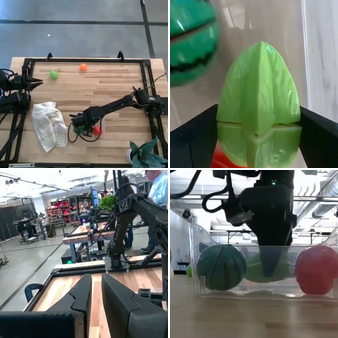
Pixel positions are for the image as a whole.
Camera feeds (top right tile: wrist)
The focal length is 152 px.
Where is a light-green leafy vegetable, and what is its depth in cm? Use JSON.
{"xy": [258, 93], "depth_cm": 7.6}
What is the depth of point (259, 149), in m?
0.077
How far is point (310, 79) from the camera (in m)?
0.124
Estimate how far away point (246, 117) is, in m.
0.080
